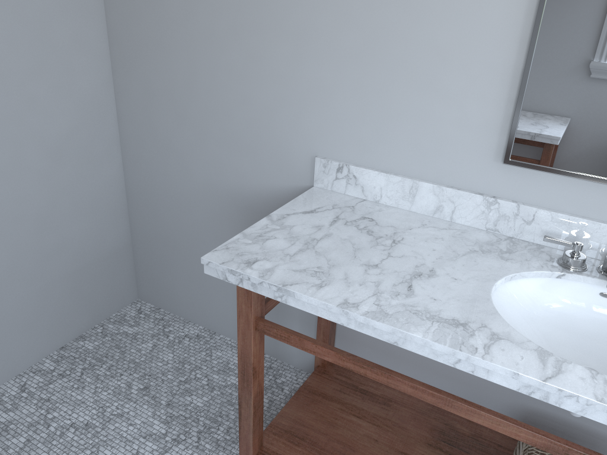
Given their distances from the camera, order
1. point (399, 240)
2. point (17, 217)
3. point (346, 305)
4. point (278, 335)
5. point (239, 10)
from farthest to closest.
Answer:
point (17, 217), point (239, 10), point (399, 240), point (278, 335), point (346, 305)

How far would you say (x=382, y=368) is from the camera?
1297mm

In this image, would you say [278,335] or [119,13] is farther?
[119,13]

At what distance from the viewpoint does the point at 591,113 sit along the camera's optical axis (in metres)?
1.35

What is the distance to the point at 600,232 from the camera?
1.46 metres

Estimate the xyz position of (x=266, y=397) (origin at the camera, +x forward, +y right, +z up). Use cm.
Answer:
(214, -15, -69)

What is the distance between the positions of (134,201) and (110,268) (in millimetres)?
348

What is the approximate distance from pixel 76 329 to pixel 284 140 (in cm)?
135

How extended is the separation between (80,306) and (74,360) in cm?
25

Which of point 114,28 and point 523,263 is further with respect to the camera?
point 114,28

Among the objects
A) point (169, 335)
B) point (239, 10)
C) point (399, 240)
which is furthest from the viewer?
point (169, 335)

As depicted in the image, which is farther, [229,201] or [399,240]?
[229,201]

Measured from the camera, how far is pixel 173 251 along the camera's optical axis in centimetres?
244

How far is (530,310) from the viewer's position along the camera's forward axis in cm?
141

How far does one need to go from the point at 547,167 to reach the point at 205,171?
1280 mm

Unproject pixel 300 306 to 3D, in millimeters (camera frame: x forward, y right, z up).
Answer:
(1288, -7, -194)

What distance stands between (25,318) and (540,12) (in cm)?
213

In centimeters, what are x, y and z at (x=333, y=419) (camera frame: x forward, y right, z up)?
(184, 10, -67)

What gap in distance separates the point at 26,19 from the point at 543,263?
1869 mm

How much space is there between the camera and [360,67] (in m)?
1.65

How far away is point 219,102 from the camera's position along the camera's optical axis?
1.98 metres

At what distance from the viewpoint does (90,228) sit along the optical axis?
2331 millimetres

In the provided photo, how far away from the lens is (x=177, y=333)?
2481mm
